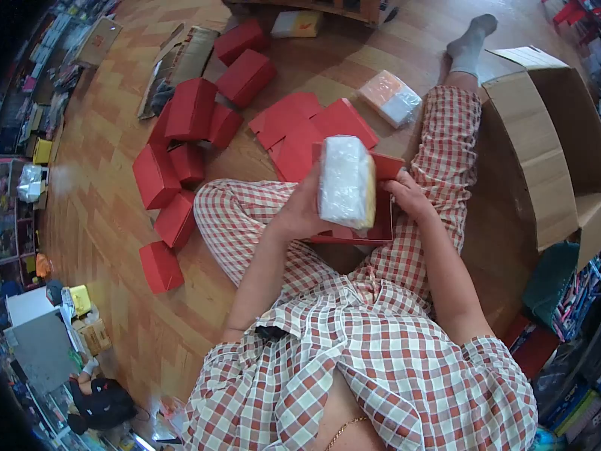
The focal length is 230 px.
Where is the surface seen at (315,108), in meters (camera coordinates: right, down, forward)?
(0.031, -0.296, 0.531)

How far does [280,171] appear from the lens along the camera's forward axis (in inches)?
22.49

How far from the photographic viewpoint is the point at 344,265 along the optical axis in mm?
598

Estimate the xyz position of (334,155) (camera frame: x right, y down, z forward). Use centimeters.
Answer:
(3.6, -7.7, 24.3)

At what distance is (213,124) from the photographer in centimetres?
53.3

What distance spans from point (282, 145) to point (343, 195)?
0.37 metres

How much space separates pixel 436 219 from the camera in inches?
13.73

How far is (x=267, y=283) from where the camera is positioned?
33.4 cm

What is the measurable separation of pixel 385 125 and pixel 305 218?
394mm

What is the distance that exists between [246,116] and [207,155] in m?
0.16

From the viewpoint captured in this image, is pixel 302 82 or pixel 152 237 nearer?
pixel 302 82

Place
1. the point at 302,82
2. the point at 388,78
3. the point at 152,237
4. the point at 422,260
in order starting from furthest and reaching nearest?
the point at 152,237
the point at 302,82
the point at 388,78
the point at 422,260

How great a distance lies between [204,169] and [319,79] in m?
0.41

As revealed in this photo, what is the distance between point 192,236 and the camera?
0.69m

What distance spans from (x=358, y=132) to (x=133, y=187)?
2.680 feet

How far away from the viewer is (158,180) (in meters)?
0.49

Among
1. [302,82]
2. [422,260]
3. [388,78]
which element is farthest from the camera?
[302,82]

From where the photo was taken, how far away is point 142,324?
77.3 centimetres

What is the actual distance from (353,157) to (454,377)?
25.5cm

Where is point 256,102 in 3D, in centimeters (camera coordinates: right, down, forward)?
(-13.3, -34.7, 57.9)

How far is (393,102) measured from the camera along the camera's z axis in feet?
1.51

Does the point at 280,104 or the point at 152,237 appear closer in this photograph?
the point at 280,104
